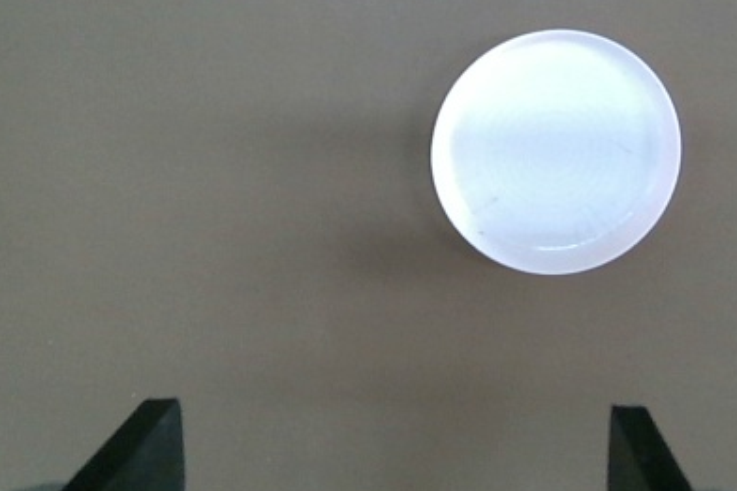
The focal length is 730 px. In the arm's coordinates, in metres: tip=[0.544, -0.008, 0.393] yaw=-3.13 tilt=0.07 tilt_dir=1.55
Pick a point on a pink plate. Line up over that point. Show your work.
Pink plate: at (555, 151)
Spot straight below the gripper: (431, 144)
Error right in the image ≈ 0.094 m
Error up in the image ≈ -0.009 m
Image right, in the arm's axes = (cos(yaw), sin(yaw)) = (cos(-3.13), sin(-3.13)) = (-1.000, -0.012)
Image up, in the arm's axes = (-sin(yaw), cos(yaw)) = (0.012, -1.000)
Move = error right × image right + error up × image up = 0.094 × (-1.000, -0.012) + (-0.009) × (0.012, -1.000) = (-0.094, 0.008) m
Target = tip + move = (0.544, -0.008) + (-0.094, 0.008) = (0.450, 0.000) m
Length of the move = √((-0.094)² + 0.008²) = 0.094 m
Lined up before the move (within 0.02 m)? 0.094 ≥ 0.02, so no
